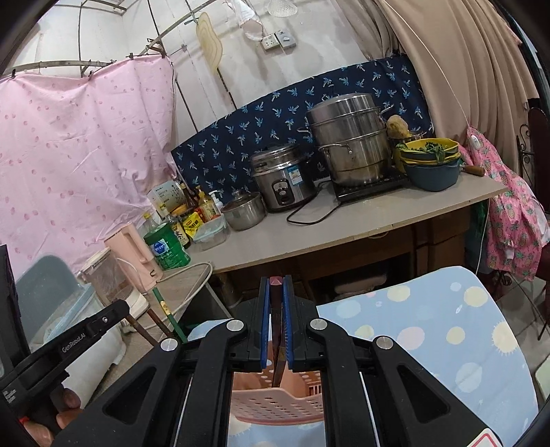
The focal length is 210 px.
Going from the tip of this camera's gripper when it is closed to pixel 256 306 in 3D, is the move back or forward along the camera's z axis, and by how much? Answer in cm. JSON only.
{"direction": "back", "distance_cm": 3.4}

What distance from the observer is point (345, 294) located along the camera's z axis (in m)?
1.023

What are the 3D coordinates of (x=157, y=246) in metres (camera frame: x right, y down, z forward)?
(-0.445, 0.056, 0.713)

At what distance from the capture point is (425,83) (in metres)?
0.609

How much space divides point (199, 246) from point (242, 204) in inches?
9.98

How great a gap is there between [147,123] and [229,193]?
0.652 metres

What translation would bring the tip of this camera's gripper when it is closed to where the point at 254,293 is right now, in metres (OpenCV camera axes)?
(-0.091, 0.221, 0.718)

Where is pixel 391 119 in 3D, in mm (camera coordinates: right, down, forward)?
(465, -448, 683)

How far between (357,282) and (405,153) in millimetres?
666

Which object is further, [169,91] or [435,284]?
[169,91]

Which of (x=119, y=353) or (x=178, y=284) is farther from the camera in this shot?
(x=178, y=284)

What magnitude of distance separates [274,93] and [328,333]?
1.093m

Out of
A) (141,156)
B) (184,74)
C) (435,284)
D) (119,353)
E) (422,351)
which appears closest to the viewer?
(422,351)

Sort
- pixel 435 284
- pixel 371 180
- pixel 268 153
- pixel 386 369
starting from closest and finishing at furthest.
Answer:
pixel 386 369, pixel 435 284, pixel 371 180, pixel 268 153

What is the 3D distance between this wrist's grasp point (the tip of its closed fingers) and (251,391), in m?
0.123

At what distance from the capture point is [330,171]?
2.533 ft

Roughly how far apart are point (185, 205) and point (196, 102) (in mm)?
646

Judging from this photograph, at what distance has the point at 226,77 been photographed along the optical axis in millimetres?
974

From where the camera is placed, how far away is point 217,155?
3.660 ft

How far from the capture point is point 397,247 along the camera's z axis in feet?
2.145

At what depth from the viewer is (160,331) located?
0.420 m

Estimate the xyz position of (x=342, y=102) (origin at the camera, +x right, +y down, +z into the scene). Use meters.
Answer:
(0.213, -0.417, 0.577)

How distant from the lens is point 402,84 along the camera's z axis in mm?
698

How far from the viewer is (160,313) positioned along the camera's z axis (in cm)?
49.5

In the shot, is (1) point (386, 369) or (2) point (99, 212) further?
(2) point (99, 212)

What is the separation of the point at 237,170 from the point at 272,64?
2.153 ft

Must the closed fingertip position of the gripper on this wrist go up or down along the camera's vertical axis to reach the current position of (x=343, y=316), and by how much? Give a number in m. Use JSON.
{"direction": "down", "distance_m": 0.126}
